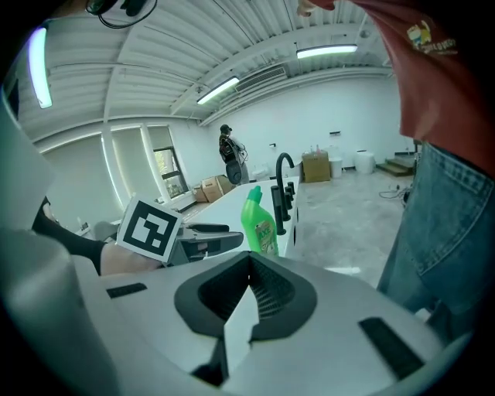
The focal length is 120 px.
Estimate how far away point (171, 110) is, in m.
2.29
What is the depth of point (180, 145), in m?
2.96
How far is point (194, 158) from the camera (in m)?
3.35
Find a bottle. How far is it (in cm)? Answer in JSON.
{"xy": [259, 224], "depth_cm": 24.7}
